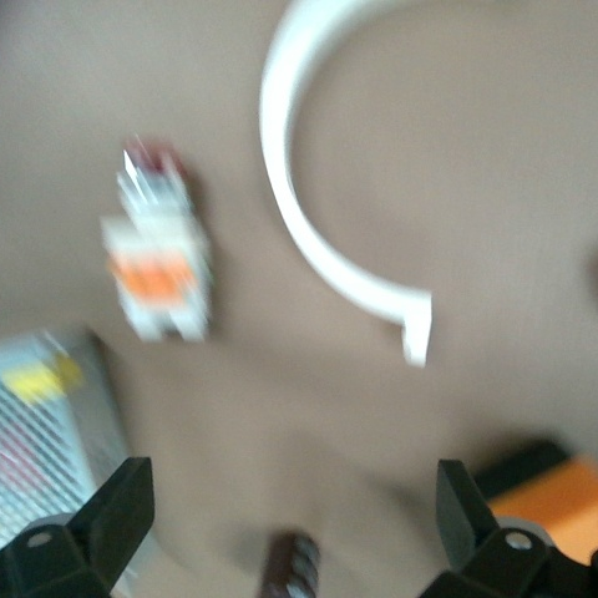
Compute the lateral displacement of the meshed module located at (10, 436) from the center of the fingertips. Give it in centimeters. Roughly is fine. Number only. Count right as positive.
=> -13
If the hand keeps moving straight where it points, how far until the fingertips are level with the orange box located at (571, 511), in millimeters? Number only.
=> 20
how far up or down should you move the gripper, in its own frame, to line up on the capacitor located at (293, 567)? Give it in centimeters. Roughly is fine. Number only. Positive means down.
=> 7
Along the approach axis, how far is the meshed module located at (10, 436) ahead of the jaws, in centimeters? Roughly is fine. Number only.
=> 5
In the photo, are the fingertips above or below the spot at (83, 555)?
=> above
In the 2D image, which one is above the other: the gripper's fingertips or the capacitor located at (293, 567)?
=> the gripper's fingertips
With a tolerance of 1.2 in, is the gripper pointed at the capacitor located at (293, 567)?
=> nope
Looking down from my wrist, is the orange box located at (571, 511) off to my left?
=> nope
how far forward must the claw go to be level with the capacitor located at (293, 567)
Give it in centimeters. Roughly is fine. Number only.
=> 5
